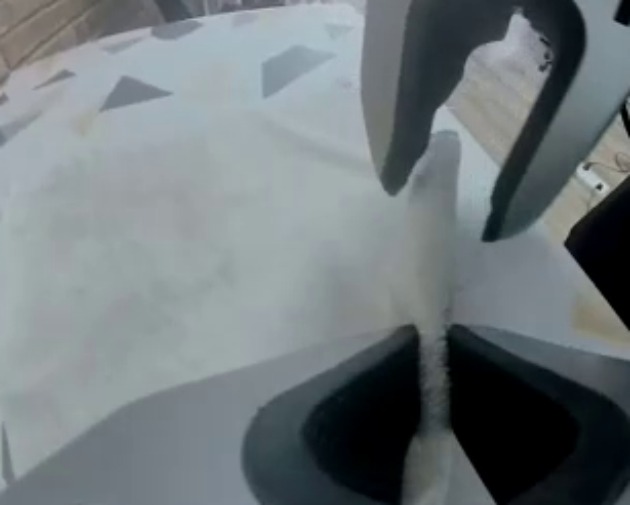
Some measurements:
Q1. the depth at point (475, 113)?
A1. It's 1415 mm away.

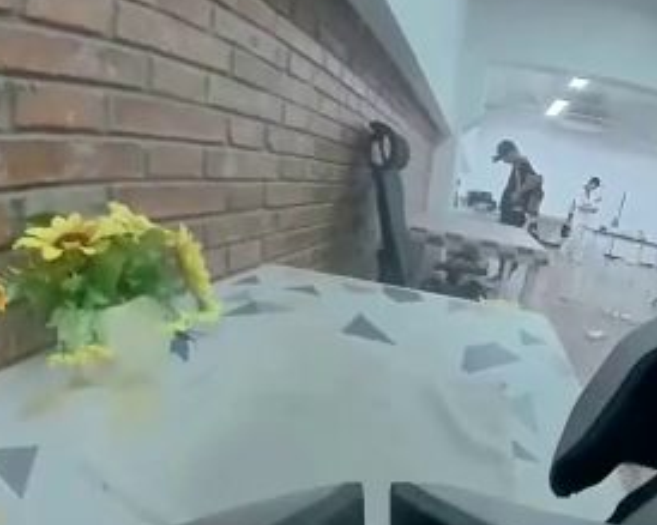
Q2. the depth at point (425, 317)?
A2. It's 564 mm away.

